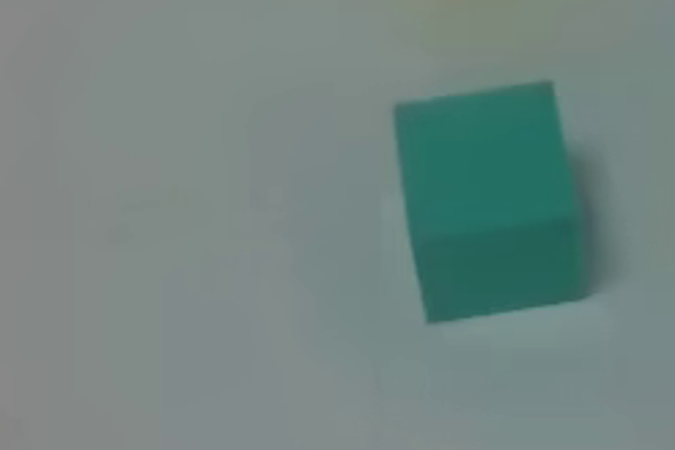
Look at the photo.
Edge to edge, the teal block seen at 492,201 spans 4cm.
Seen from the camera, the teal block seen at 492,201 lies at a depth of 38cm.
